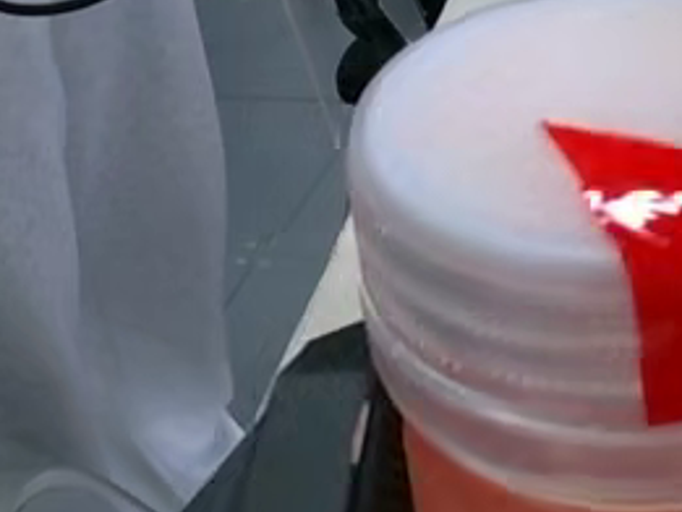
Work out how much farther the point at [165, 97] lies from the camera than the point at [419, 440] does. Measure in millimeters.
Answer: 741
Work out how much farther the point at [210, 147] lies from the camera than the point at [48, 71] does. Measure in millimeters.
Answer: 193
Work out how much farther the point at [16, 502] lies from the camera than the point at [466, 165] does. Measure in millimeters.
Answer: 403
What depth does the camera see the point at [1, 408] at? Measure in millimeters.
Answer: 777
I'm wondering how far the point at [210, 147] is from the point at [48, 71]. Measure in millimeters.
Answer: 209
